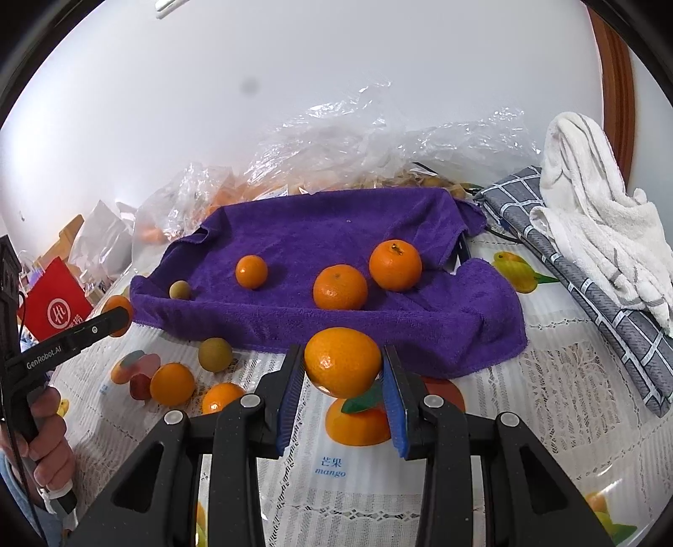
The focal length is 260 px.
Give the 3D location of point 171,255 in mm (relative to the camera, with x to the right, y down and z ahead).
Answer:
(-212, -39, 276)

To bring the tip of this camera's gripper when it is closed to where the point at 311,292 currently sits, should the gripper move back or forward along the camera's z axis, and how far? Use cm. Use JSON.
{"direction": "forward", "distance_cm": 9.7}

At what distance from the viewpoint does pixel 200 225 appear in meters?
0.331

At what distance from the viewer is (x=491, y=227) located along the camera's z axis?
270 millimetres

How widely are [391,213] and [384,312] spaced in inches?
7.00

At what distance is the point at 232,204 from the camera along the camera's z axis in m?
0.365

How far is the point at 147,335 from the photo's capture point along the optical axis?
22.3cm

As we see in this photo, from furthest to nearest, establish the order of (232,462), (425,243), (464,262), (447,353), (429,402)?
(425,243) > (464,262) > (447,353) > (429,402) > (232,462)

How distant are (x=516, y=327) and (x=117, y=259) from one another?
71.5 centimetres

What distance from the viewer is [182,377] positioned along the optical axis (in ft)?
0.510

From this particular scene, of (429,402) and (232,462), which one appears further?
(429,402)

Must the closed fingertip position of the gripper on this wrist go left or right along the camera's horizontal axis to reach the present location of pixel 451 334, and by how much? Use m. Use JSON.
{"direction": "right", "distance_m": 0.062}

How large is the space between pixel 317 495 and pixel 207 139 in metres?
0.546

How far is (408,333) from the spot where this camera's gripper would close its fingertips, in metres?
0.043

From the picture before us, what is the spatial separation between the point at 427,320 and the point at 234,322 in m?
0.134

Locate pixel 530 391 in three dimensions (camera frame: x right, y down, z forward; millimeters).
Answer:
(121, 67, 123)

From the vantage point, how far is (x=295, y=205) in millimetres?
331

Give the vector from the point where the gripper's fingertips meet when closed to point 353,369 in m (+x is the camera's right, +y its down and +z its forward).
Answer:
(0.004, -0.002, -0.026)

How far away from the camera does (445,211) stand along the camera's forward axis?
9.68 inches

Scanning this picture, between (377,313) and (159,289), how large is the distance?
0.244 m

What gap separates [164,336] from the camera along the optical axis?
0.219 metres

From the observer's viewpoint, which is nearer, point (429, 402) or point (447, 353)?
point (429, 402)

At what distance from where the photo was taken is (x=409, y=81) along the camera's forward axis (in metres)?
0.292

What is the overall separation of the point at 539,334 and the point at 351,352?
0.152 m

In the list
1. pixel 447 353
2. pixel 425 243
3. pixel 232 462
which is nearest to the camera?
pixel 232 462

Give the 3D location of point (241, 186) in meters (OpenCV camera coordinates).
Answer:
(-0.155, -0.155, 0.365)

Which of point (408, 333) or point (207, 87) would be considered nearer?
point (408, 333)
